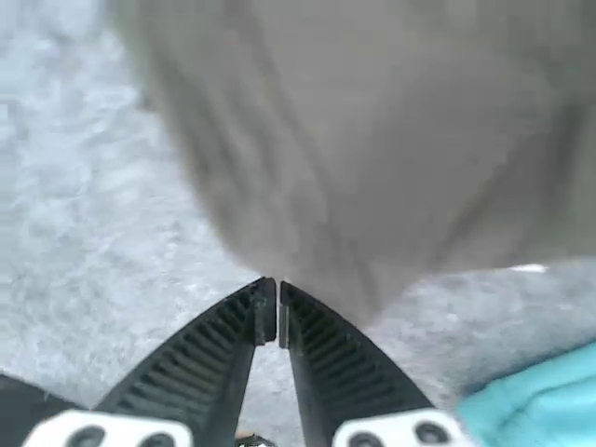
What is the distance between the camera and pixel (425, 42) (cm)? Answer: 13.1 centimeters.
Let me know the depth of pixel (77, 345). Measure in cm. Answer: 23.1 centimeters.
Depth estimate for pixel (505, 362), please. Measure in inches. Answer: 8.5 inches.
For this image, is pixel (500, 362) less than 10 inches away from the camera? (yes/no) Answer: Yes.
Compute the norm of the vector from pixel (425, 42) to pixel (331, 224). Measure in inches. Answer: 3.0 inches.
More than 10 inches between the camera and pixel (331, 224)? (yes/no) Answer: No.
